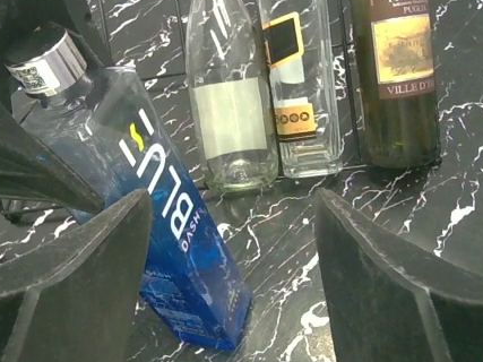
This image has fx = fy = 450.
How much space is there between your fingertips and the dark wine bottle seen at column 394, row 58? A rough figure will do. 0.32m away.
